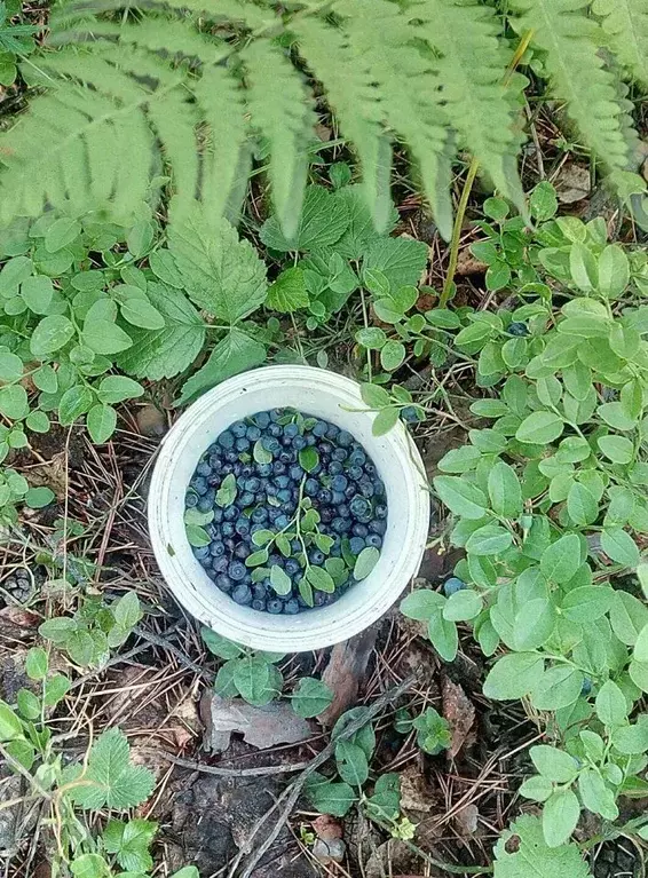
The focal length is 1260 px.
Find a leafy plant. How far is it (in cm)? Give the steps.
Position in the image: (261, 678)
Edge pixels: (203, 639), (326, 706)
Span in the image = sqrt((326 - 203)^2 + (706 - 639)^2) = 140 px
Actual span: about 7.0 cm
Depth = focal length * actual span / span in the image = 1260 * 7.0 / 140 = 63.0 cm
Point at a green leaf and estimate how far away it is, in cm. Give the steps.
Position in the image: (215, 265)
Edge pixels: (172, 204), (251, 313)
Span in the image = sqrt((251 - 172)^2 + (313 - 204)^2) = 135 px
Actual span: about 6.6 cm
Depth = focal length * actual span / span in the image = 1260 * 6.6 / 135 = 61.6 cm
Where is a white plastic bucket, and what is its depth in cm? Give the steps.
Position in the image: (337, 412)
Edge pixels: (220, 385), (357, 632)
Span in the image = sqrt((357 - 220)^2 + (632 - 385)^2) = 282 px
Actual span: about 13.8 cm
Depth = focal length * actual span / span in the image = 1260 * 13.8 / 282 = 61.7 cm
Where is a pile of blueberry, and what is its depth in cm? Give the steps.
Position in the image: (284, 509)
Edge pixels: (257, 608), (311, 418)
Span in the image = sqrt((311 - 257)^2 + (608 - 418)^2) = 198 px
Actual span: about 10.1 cm
Depth = focal length * actual span / span in the image = 1260 * 10.1 / 198 = 64.3 cm
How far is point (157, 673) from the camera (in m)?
0.656
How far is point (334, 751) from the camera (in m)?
0.643
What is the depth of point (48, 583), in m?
0.638
